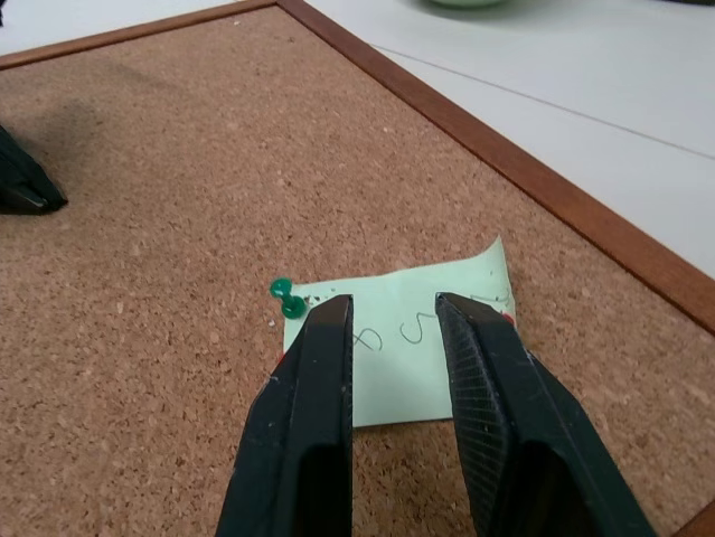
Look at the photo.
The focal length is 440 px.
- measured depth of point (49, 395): 4.7 inches
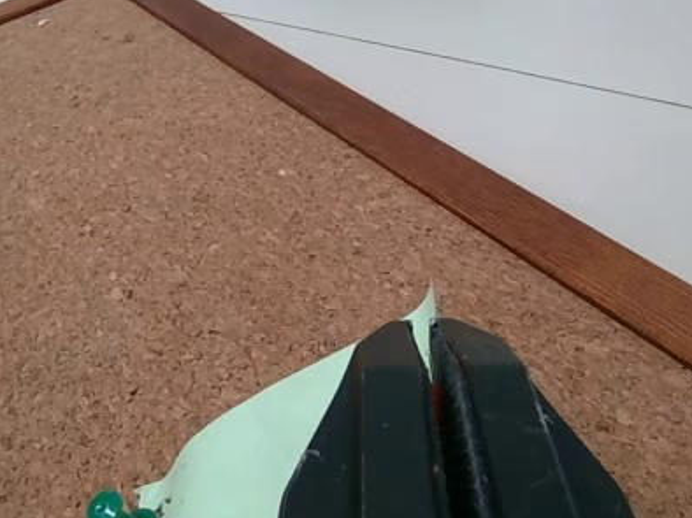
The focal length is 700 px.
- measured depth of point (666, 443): 4.8 inches
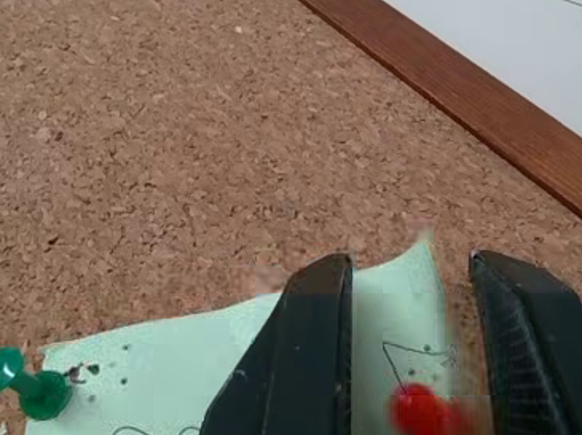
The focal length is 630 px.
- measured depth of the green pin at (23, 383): 3.7 inches
